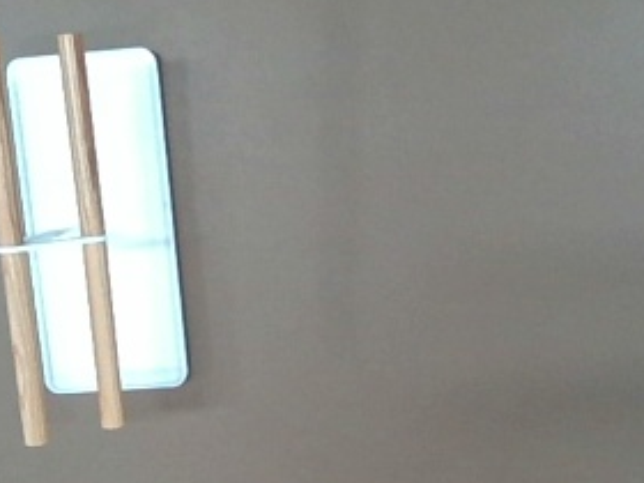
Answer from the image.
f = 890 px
Camera distance of the spot at pixel x=514, y=63? Report lengths in mm.
~629 millimeters
Estimate depth: the spot at pixel x=580, y=93. Report lengths in mm.
~628 millimeters
What's the distance from my viewpoint to the spot at pixel x=129, y=350? Report lengths in mm.
~647 millimeters
What's the spatial distance between the spot at pixel x=583, y=290 and the spot at pixel x=514, y=63? Report lengths in mm.
~166 millimeters
Compute the depth of the spot at pixel x=208, y=1 in camera coordinates. Report lengths in mm.
~632 millimeters
What depth does the camera see the spot at pixel x=583, y=290 at? Report lengths in mm.
~637 millimeters
From the camera, how far is the spot at pixel x=640, y=215? Report lengths in mm.
~632 millimeters
Find the depth of the spot at pixel x=583, y=136. Report lengths in mm.
~630 millimeters
